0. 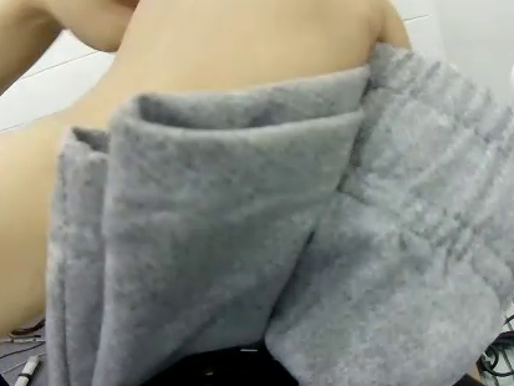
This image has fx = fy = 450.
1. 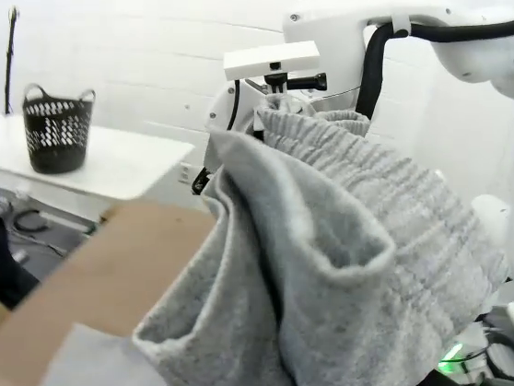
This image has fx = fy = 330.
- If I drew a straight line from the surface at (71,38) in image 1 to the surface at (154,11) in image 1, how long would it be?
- About 0.54 m.
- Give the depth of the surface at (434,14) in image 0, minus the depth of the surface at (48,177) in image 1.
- 0.69 m.
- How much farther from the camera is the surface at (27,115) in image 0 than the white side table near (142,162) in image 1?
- 0.71 m.
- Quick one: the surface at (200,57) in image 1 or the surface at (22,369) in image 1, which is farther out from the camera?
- The surface at (200,57) in image 1.
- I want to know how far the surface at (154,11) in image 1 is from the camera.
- About 1.47 m.
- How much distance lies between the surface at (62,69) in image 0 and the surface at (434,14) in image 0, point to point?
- About 1.46 m.
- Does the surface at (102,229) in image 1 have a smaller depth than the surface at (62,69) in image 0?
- Yes.
